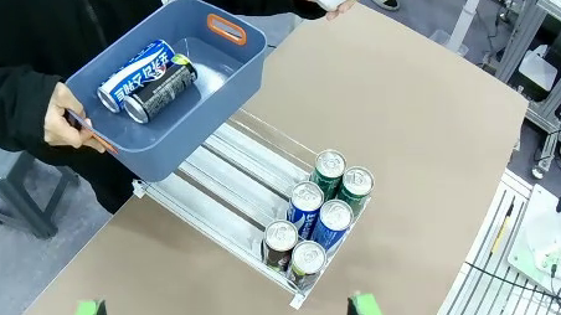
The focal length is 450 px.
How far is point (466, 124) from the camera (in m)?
0.909
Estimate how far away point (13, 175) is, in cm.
146.0
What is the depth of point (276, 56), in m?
1.015
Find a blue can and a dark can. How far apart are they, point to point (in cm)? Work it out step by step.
Blue can: pixel (145, 67), depth ≈ 65.7 cm
Dark can: pixel (143, 107), depth ≈ 62.6 cm
Difference across the image ≈ 6.5 cm
Depth difference = 65.7 - 62.6 = 3.1 cm
Distance = sqrt(difference across the image^2 + depth difference^2) = sqrt(6.5^2 + 3.1^2) = 7.2 cm
